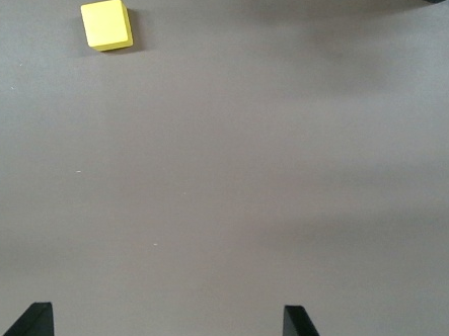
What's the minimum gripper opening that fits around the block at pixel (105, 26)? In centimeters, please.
about 5.5 centimeters
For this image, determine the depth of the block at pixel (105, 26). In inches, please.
about 18.6 inches
